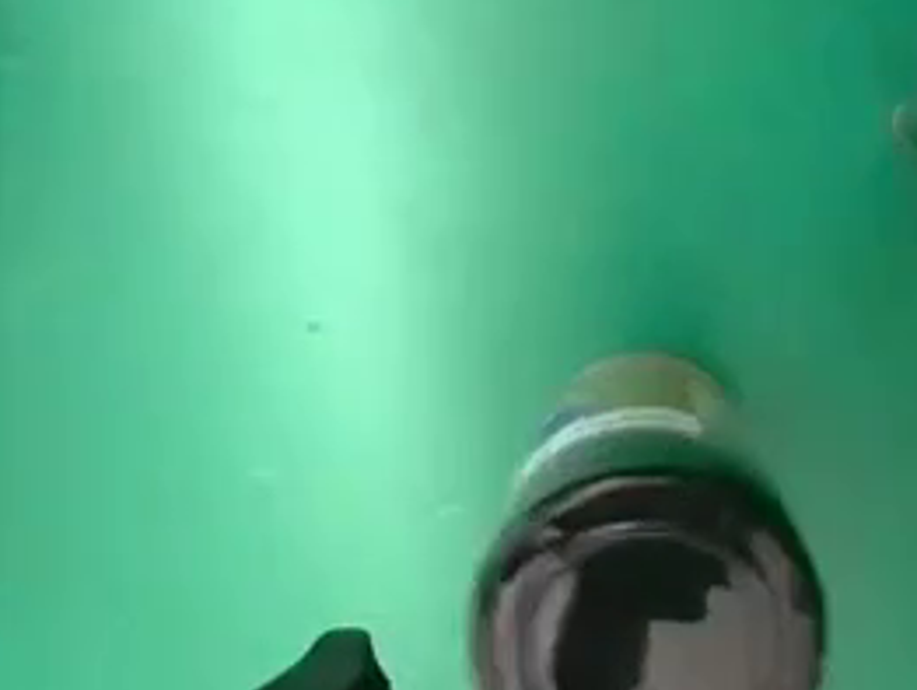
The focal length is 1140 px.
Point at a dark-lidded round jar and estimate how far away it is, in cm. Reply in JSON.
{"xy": [642, 625], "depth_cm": 12.8}
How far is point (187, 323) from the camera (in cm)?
22.9
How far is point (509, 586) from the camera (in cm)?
12.8
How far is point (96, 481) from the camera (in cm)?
23.7
